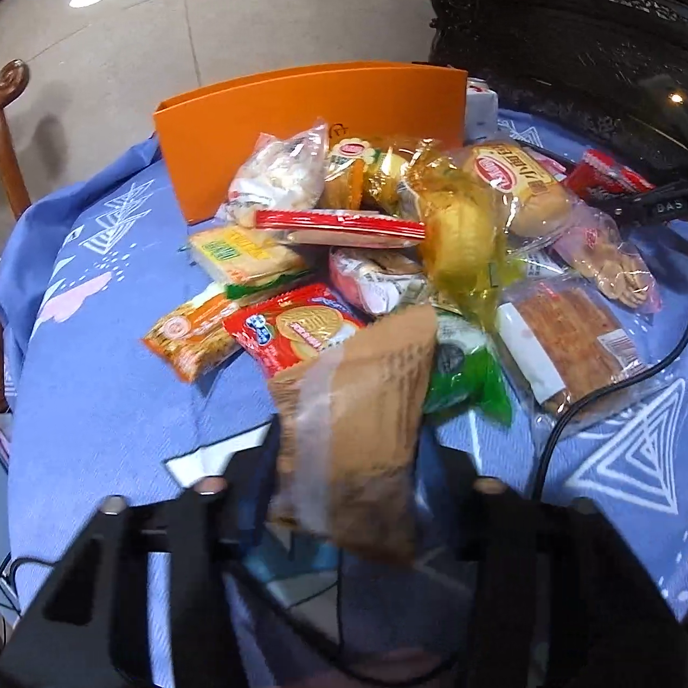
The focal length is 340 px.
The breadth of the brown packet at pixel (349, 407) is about 4 cm.
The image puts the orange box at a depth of 22 cm.
